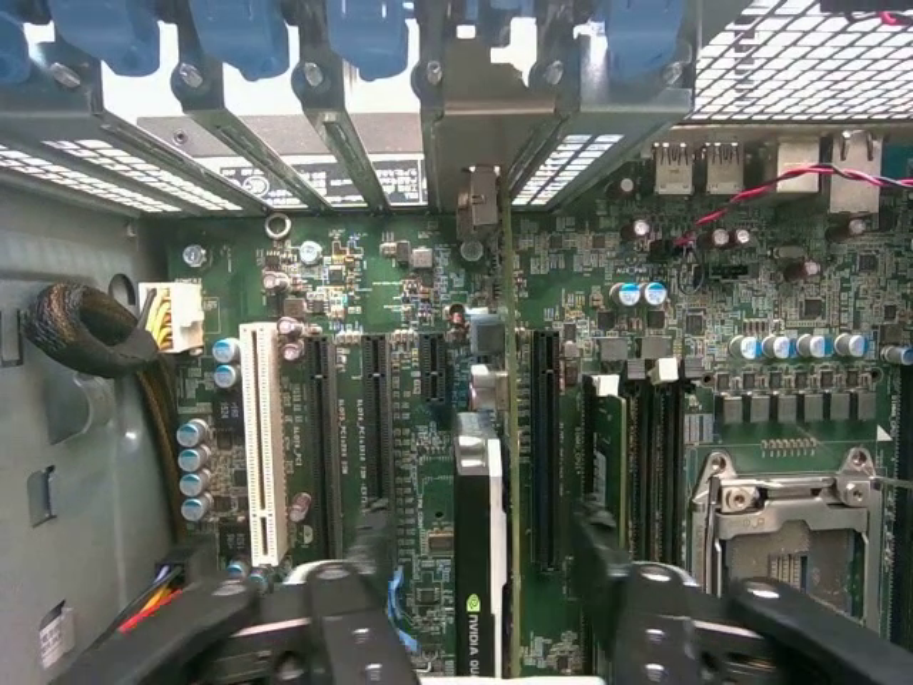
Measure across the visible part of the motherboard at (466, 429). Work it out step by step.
Real span ≈ 27.0 cm
Edge pixels: (185, 450), (901, 397)
Apparent span = √((901 − 185)² + (450 − 397)²) = 718 px
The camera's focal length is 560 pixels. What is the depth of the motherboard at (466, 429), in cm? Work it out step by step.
Depth = focal length × real span / apparent span = 560 × 27.0 / 718 = 21.1 cm
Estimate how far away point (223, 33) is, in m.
0.081
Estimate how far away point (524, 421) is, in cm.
21.0
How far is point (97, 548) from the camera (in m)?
0.170
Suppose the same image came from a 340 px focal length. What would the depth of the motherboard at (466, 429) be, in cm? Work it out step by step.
Depth = focal length × real span / apparent span = 340 × 27.0 / 718 = 12.8 cm
